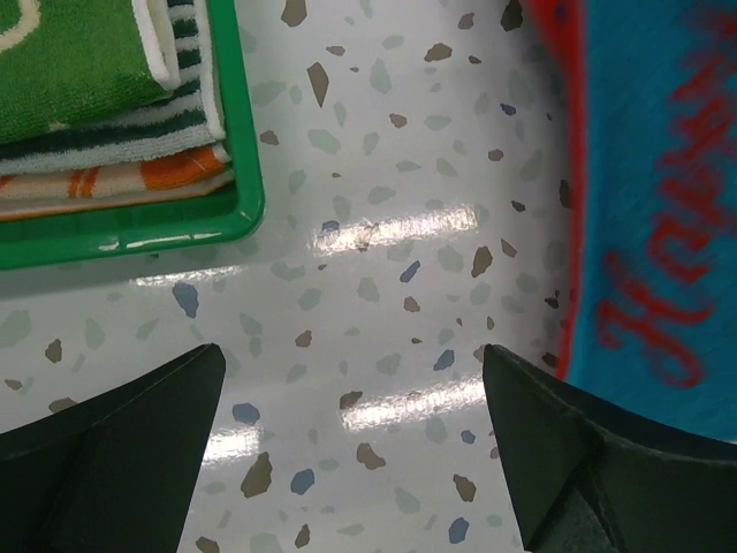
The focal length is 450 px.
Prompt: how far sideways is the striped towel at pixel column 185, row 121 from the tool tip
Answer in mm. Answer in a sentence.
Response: To line the gripper up with the striped towel at pixel column 185, row 121, it needs to move 78 mm to the left.

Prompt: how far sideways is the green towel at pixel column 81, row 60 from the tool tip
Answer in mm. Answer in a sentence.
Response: To line the gripper up with the green towel at pixel column 81, row 60, it needs to move 110 mm to the left.

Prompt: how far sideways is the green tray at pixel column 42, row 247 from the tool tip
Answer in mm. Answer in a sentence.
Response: To line the gripper up with the green tray at pixel column 42, row 247, it needs to move 131 mm to the left.

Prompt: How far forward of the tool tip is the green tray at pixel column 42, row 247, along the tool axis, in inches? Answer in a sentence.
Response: For the fingertips to be even with the green tray at pixel column 42, row 247, the arm must advance 2.1 in.

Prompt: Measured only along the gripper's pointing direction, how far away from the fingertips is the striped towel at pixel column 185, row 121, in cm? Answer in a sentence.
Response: The forward offset of the striped towel at pixel column 185, row 121 from the gripper's fingertips along the tool axis is 11.1 cm.

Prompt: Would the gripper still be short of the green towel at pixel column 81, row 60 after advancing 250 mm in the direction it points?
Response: no

